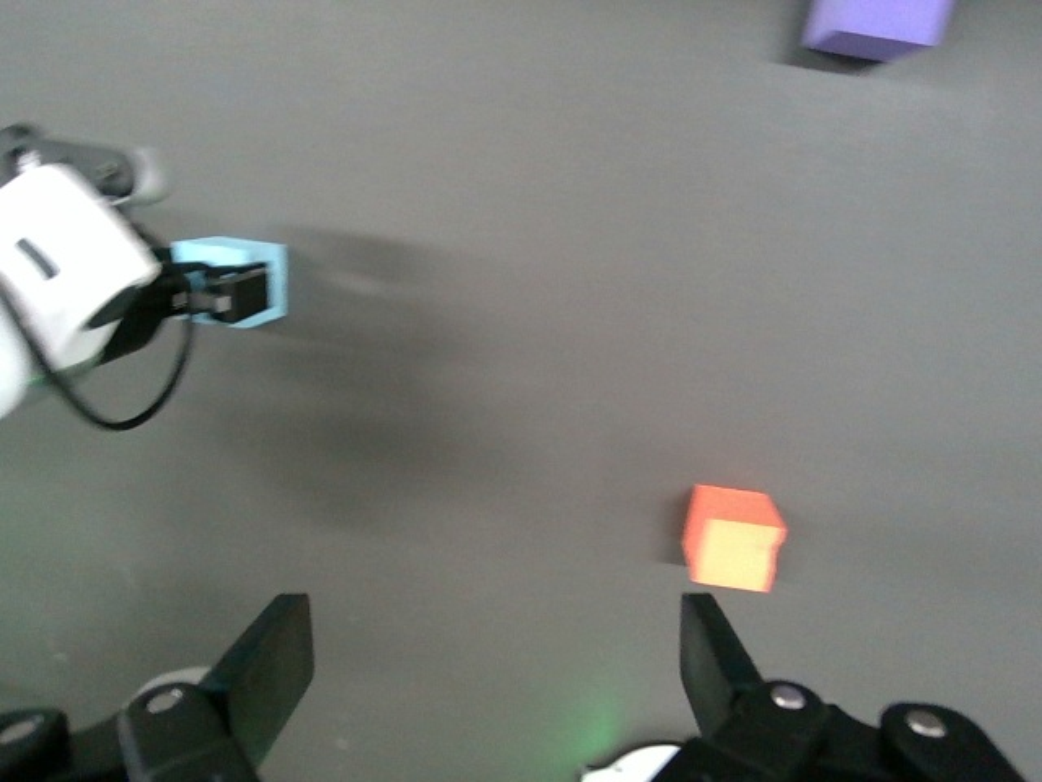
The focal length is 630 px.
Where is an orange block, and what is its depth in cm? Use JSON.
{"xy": [736, 530], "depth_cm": 51.4}
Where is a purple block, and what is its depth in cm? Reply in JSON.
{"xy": [884, 31], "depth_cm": 39.5}
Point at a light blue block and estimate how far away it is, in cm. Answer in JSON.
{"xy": [225, 248], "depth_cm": 50.1}
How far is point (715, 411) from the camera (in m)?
0.543
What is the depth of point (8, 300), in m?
0.260
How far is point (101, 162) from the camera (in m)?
0.298
